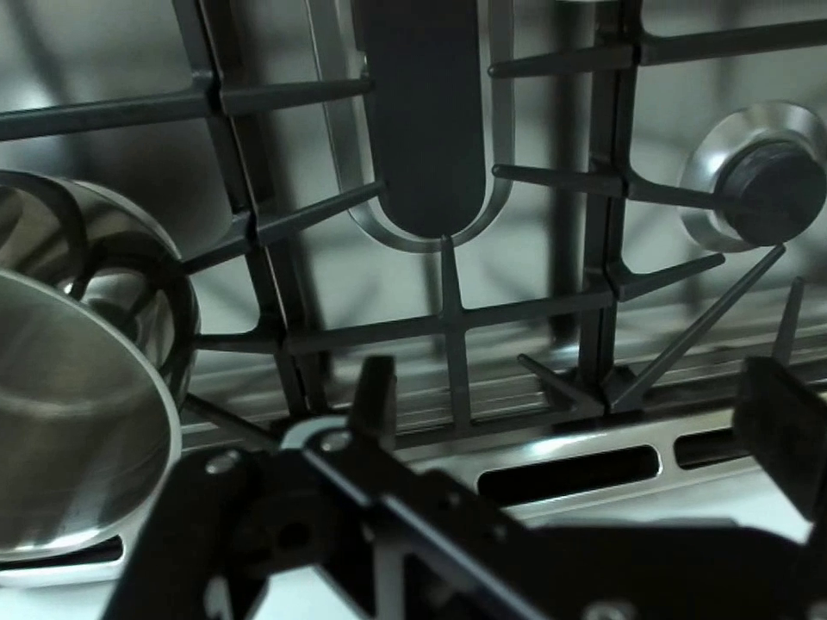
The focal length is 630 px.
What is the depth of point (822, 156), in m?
0.439
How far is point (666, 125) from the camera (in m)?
0.419
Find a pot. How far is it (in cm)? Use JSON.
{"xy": [29, 422], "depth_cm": 36.1}
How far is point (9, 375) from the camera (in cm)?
36.2
